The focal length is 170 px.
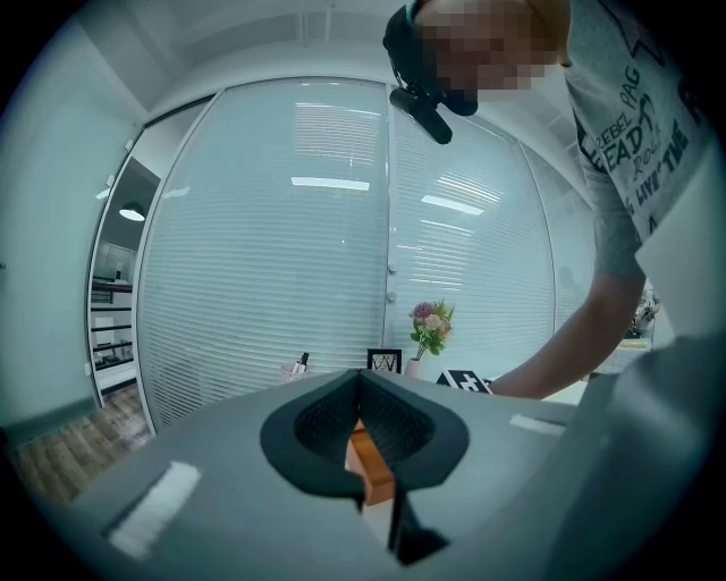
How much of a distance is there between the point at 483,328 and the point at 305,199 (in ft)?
2.914

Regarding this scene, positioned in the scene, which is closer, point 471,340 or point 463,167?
point 471,340

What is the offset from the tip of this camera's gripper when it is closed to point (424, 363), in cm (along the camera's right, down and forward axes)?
(22.0, 22.2, 47.2)

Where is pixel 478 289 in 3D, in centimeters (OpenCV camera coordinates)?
(48.8, 0.4, 64.6)

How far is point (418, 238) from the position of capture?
62.2cm

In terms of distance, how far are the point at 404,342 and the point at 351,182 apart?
63.3 cm

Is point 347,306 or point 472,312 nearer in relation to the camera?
point 347,306

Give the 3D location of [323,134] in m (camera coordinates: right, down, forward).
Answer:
(-0.175, -0.694, 0.603)

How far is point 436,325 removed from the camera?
418 mm

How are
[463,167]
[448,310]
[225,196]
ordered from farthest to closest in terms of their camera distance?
[463,167]
[225,196]
[448,310]

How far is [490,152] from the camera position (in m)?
0.765

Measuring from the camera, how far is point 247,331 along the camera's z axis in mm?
514

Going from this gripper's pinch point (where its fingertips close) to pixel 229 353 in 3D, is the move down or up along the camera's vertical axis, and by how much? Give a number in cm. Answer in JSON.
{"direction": "down", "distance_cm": 17.6}

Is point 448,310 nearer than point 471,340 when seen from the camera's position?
Yes

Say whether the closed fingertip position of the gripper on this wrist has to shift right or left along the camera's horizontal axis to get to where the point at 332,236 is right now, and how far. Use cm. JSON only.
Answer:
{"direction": "left", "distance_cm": 11.2}

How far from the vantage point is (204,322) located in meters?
0.490

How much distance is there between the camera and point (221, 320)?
502mm

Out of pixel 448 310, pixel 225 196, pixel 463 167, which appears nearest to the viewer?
pixel 448 310

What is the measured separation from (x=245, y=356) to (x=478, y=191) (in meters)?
1.248

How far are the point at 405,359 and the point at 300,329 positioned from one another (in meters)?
0.379

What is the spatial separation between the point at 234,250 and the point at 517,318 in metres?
1.274

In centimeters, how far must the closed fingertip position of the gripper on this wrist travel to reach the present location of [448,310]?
41.3

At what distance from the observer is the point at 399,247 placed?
23.88 inches

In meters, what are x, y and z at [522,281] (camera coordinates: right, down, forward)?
(0.824, -0.037, 0.697)

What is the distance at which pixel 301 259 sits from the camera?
21.92 inches

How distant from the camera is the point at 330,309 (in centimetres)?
55.9

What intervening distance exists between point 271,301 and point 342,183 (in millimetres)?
507
